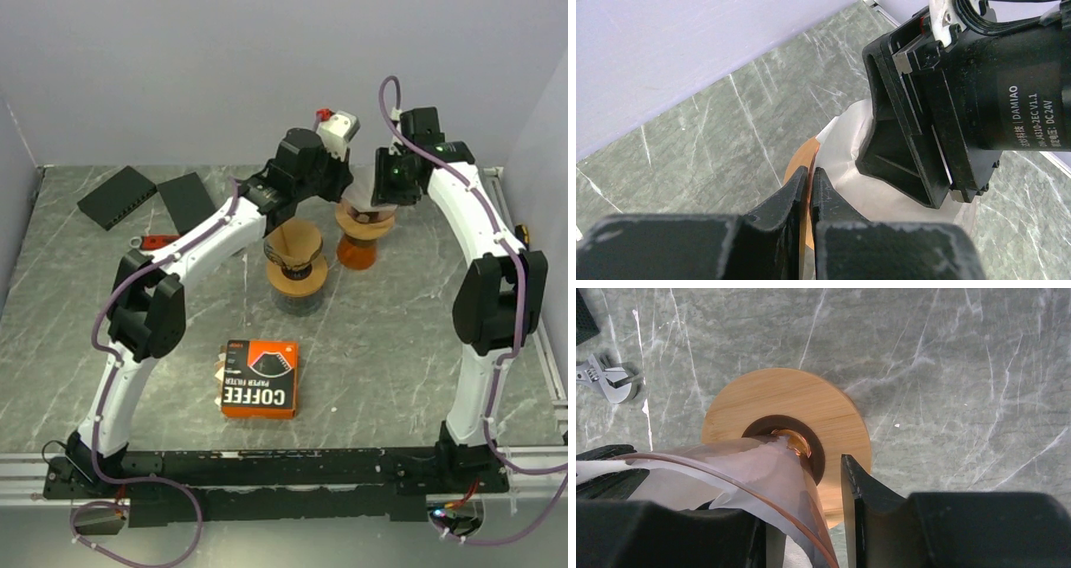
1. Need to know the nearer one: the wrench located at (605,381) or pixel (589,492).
Pixel (589,492) is the nearer one.
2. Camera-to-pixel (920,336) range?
26.7 centimetres.
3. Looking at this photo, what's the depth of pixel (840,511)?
The depth is 17.7 centimetres.
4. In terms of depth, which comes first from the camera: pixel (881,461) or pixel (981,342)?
Pixel (981,342).
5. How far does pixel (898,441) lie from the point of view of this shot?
Depth: 29.7 centimetres.
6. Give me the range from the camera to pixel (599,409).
Pixel (599,409) sits about 36.0 centimetres away.
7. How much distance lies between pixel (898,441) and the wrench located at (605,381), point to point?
The distance is about 38.3 centimetres.
